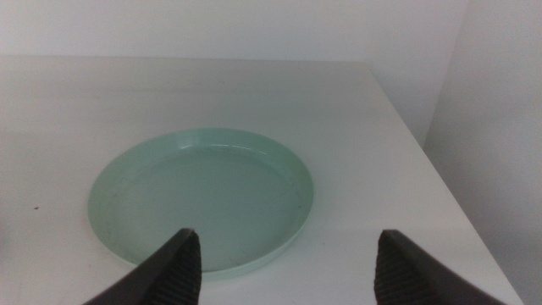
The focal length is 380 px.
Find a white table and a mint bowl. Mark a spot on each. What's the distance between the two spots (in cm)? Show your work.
White table: pixel (355, 111), depth ≈ 48.6 cm
Mint bowl: pixel (203, 196), depth ≈ 34.2 cm
Offset in the image plane ≈ 19.3 cm
Depth offset = 48.6 − 34.2 = 14.4 cm
Distance = √(offset in the image plane² + depth offset²) = √(19.3² + 14.4²) = 24.1 cm
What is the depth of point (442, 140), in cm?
65.2
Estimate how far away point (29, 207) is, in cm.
32.4
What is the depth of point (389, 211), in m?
0.333
